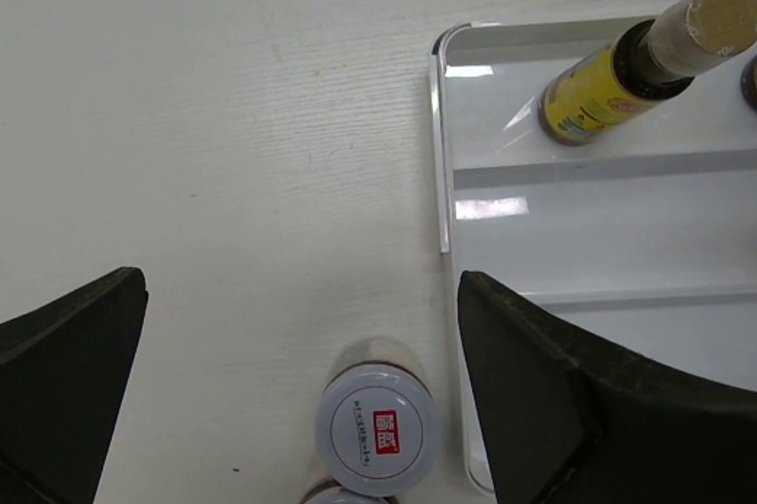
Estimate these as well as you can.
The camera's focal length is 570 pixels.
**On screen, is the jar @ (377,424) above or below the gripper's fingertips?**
below

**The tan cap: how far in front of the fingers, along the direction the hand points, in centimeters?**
10.3 centimeters

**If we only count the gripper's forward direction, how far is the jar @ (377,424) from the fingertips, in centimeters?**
1.5 centimeters

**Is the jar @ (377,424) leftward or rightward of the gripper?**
right

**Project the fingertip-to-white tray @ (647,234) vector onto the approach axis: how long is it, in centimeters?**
13.4 centimeters

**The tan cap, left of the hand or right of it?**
right

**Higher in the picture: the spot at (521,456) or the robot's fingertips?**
the robot's fingertips

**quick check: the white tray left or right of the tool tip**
right

